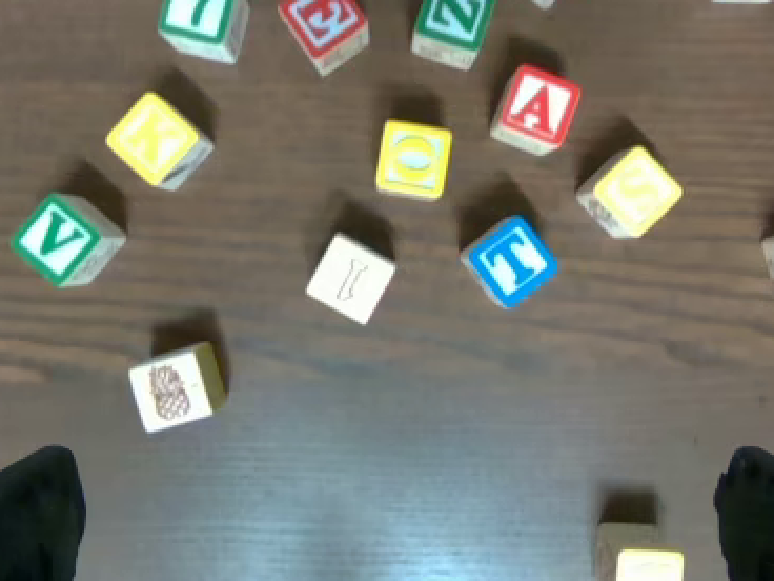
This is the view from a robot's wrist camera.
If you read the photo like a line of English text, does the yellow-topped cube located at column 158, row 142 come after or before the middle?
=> before
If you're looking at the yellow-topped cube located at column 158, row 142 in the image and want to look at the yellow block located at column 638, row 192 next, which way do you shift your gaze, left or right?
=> right
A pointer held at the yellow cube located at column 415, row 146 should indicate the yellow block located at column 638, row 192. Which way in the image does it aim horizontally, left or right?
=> right
